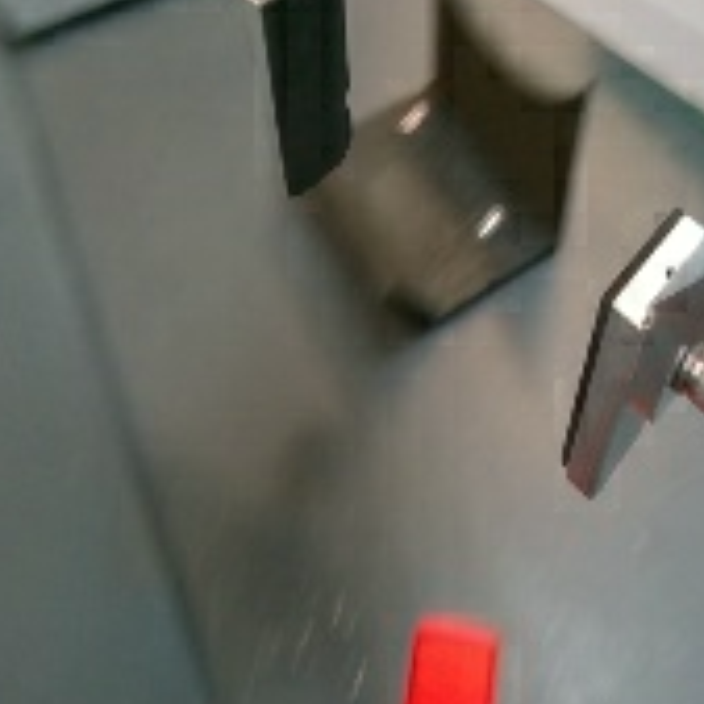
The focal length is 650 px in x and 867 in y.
* **closer to camera (the spot at (651, 443) vs the spot at (535, 35)):** the spot at (651, 443)
* **closer to camera (the spot at (468, 156) vs the spot at (193, 47)):** the spot at (468, 156)
* **closer to camera (the spot at (660, 89) vs the spot at (18, 618)):** the spot at (18, 618)
* **the spot at (460, 127) distance from lens:** 377 millimeters
